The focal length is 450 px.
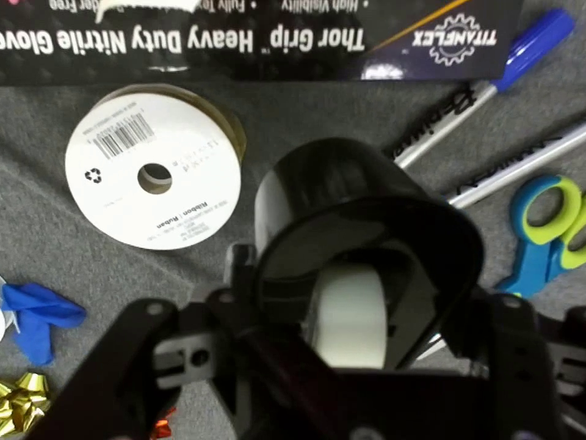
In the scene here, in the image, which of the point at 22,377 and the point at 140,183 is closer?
the point at 140,183

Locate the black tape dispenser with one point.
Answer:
[341,173]

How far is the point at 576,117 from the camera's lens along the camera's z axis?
29.2 cm

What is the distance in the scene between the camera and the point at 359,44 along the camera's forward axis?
0.197m

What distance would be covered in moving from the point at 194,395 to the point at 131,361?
0.326 meters

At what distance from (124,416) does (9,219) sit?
256mm

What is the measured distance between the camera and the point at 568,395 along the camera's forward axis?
0.121 m

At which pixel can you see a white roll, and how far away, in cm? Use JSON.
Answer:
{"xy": [353, 314], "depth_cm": 14.9}

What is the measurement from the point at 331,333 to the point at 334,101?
16.0 centimetres

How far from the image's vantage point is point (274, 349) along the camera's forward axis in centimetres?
9.2

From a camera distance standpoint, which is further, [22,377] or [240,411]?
[22,377]

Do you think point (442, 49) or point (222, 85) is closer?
point (442, 49)

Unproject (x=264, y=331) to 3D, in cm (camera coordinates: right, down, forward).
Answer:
(-0.6, 2.5, 9.9)

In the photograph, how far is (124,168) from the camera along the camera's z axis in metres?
0.251

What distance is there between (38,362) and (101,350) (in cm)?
30.2

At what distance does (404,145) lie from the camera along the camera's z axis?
11.09 inches

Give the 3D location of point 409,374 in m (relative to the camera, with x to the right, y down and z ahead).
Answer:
(0.025, 0.033, 0.098)

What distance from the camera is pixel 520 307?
0.409ft

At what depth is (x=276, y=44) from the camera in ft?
0.631
